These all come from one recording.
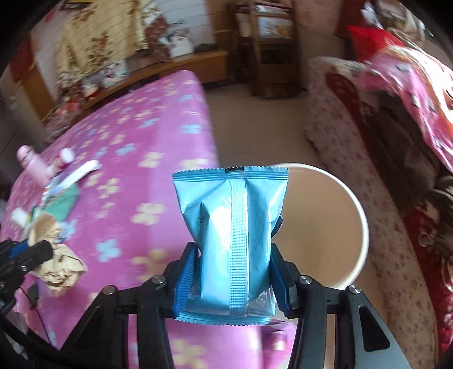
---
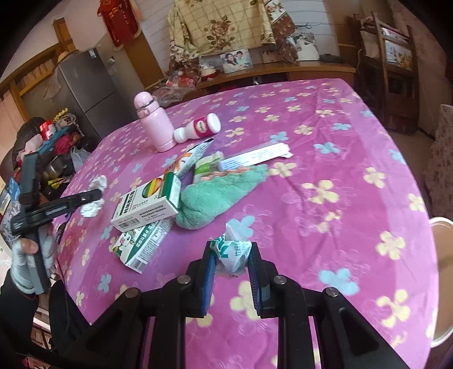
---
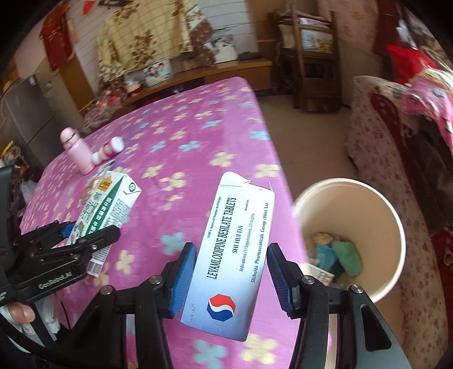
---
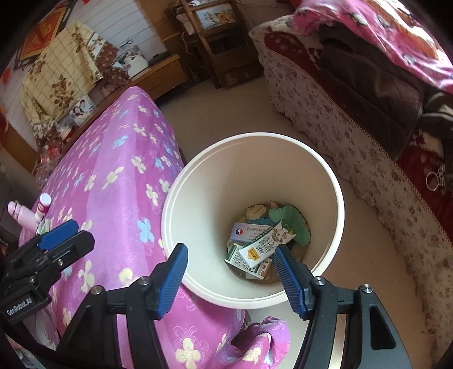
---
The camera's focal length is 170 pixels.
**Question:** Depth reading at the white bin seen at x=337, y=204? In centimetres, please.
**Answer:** 18.7

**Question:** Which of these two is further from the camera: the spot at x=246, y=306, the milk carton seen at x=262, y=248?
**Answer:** milk carton seen at x=262, y=248

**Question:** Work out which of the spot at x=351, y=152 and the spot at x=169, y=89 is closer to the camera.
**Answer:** spot at x=351, y=152

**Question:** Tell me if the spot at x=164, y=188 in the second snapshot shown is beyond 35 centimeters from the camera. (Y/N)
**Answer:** N

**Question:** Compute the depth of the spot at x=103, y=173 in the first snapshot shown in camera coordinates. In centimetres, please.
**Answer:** 28.0

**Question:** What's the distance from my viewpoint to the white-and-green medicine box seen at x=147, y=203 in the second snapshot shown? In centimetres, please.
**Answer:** 18.8

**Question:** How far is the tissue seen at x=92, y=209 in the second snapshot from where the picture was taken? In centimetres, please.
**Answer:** 21.8

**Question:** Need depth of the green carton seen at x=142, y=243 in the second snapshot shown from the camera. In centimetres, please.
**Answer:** 20.4

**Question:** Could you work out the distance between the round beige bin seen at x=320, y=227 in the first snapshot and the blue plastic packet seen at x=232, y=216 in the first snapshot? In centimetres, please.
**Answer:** 40.9

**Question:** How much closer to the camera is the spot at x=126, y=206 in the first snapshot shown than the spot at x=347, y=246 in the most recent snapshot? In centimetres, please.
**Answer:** 22.4

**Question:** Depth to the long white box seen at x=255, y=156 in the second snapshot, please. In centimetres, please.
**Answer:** 23.0

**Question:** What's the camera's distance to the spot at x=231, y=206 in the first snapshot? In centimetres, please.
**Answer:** 9.9

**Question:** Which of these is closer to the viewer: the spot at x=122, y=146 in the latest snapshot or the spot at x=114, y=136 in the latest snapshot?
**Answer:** spot at x=122, y=146 in the latest snapshot

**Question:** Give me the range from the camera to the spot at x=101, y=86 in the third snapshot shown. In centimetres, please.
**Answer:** 102.4

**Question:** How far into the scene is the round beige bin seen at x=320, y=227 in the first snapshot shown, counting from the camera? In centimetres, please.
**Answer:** 42.1

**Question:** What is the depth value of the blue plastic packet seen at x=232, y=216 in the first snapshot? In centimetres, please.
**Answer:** 9.8

